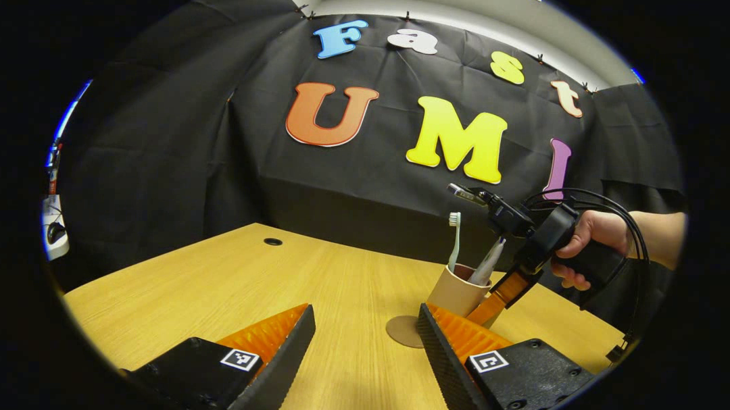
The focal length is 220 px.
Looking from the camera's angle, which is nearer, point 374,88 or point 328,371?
point 328,371

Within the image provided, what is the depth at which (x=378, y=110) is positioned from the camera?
2.144 feet

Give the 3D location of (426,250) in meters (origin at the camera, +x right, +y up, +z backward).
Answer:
(0.196, -0.161, -0.649)

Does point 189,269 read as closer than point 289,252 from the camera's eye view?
Yes

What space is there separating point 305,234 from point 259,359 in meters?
0.600

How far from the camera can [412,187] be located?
2.105 ft

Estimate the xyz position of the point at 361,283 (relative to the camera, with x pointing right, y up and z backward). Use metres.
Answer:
(-0.008, -0.171, -0.391)

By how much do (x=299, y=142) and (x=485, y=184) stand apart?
62.4 cm

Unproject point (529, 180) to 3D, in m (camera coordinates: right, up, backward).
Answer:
(0.600, 0.117, -0.623)

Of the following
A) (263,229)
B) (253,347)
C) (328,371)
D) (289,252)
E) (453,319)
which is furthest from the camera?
(263,229)

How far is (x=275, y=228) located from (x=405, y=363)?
1.789 ft

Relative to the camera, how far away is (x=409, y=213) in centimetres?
63.4

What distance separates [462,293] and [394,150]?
52.0cm

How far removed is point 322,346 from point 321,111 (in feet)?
2.339

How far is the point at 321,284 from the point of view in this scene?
0.353 meters

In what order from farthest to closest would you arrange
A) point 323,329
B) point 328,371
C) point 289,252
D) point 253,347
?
point 289,252, point 323,329, point 328,371, point 253,347

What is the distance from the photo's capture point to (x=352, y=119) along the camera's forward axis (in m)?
0.651

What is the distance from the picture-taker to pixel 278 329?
0.096 meters

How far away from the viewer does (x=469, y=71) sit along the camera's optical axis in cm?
64.0

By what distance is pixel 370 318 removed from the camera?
0.907 ft

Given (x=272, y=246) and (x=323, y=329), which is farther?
(x=272, y=246)

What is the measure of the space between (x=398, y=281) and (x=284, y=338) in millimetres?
380

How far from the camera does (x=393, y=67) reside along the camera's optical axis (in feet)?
2.157
